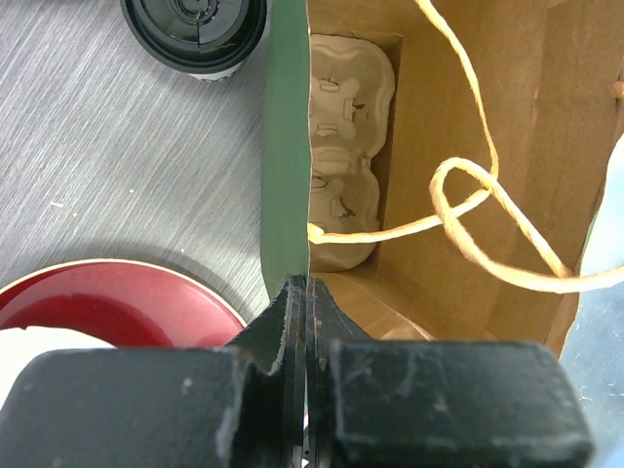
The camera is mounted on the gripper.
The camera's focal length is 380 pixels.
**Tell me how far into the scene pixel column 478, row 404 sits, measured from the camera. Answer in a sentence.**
The range from the camera to pixel column 478, row 404 is 3.1 cm.

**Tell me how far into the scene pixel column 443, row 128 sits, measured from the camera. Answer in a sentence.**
The range from the camera to pixel column 443, row 128 is 25.1 cm.

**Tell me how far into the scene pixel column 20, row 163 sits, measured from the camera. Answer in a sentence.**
The range from the camera to pixel column 20, row 163 is 33.6 cm.

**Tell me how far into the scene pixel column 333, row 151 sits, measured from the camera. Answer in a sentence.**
The range from the camera to pixel column 333, row 151 is 34.6 cm.

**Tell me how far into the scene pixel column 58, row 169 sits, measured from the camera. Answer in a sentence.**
The range from the camera to pixel column 58, row 169 is 34.3 cm.

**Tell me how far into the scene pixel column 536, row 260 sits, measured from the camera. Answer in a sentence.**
The range from the camera to pixel column 536, row 260 is 17.5 cm.

